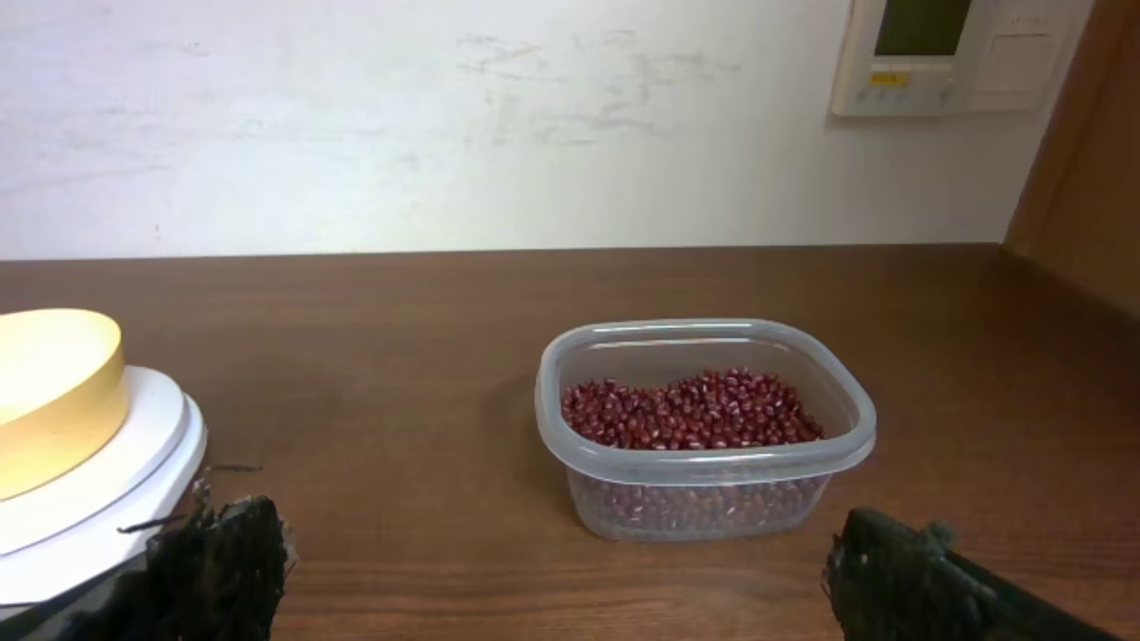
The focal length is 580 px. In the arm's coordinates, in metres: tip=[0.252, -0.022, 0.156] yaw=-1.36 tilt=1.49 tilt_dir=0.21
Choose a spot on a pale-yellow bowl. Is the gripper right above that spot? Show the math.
Pale-yellow bowl: at (61, 344)
Where the gripper would land: below the image
Offset right in the image ≈ -0.291 m
Offset up in the image ≈ 0.209 m
Image right, in the arm's axes = (cos(yaw), sin(yaw)) = (cos(-1.36), sin(-1.36)) = (0.209, -0.978)
Image up, in the arm's axes = (-sin(yaw), cos(yaw)) = (0.978, 0.209)
Move = offset right * image right + offset up * image up = -0.291 * (0.209, -0.978) + 0.209 * (0.978, 0.209) = (0.144, 0.328) m
Goal = tip + move = (0.252, -0.022) + (0.144, 0.328) = (0.396, 0.306) m
Length of the move = sqrt(0.144^2 + 0.328^2) = 0.358 m
Lined up (within 0.02 m)? 0.358 >= 0.02, so no
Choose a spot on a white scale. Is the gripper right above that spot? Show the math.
White scale: at (65, 543)
Where the gripper would land: below the image
Offset right in the image ≈ -0.232 m
Offset up in the image ≈ 0.111 m
Image right, in the arm's axes = (cos(yaw), sin(yaw)) = (cos(-1.36), sin(-1.36)) = (0.209, -0.978)
Image up, in the arm's axes = (-sin(yaw), cos(yaw)) = (0.978, 0.209)
Move = offset right * image right + offset up * image up = -0.232 * (0.209, -0.978) + 0.111 * (0.978, 0.209) = (0.060, 0.250) m
Goal = tip + move = (0.252, -0.022) + (0.060, 0.250) = (0.312, 0.228) m
Length of the move = sqrt(0.060^2 + 0.250^2) = 0.257 m
Lined up (within 0.02 m)? 0.257 >= 0.02, so no
